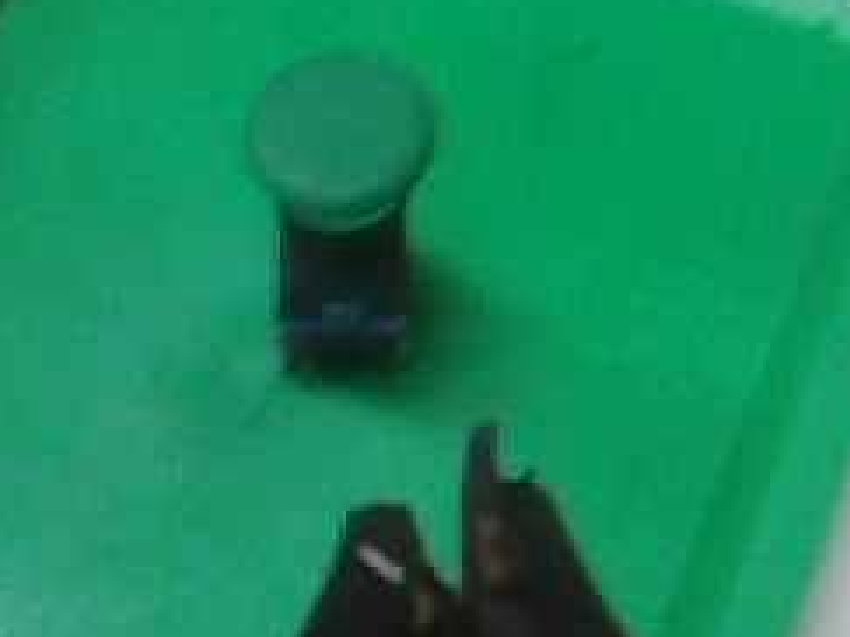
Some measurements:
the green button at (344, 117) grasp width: 0.037m
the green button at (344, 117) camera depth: 0.339m
